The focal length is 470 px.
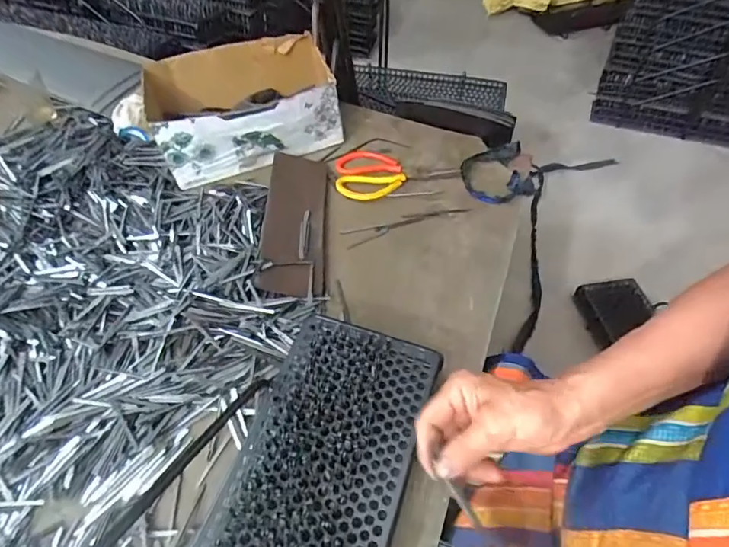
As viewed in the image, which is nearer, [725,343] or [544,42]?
[725,343]

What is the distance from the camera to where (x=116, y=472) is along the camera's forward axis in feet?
1.542

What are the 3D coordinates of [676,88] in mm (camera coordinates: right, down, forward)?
(911, -540, 1371)

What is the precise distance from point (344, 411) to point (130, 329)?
0.300 metres

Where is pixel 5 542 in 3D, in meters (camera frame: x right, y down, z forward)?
(-0.328, 0.245, 0.428)

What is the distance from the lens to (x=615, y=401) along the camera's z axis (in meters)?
0.330

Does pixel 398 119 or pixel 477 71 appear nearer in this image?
pixel 398 119

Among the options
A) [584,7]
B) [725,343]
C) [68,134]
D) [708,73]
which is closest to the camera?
[725,343]

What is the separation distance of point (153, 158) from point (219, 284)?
313mm

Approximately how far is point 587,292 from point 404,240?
2.336ft

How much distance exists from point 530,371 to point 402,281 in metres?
0.186

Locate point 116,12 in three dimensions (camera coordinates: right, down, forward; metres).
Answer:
(-0.649, -0.681, 1.225)

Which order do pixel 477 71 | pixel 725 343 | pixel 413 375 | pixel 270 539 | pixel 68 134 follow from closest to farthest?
pixel 725 343 < pixel 270 539 < pixel 413 375 < pixel 68 134 < pixel 477 71

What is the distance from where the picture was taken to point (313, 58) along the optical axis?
0.819 metres

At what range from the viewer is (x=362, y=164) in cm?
74.3

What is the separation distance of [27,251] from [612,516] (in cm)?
75.3

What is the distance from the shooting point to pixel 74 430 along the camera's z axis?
491 mm

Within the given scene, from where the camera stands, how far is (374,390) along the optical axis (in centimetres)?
44.3

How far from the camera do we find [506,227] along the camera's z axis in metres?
0.654

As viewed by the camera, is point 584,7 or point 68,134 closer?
point 68,134

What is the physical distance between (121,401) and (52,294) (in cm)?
19.9

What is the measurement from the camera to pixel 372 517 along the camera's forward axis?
380 mm

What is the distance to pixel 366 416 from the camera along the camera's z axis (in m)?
0.430
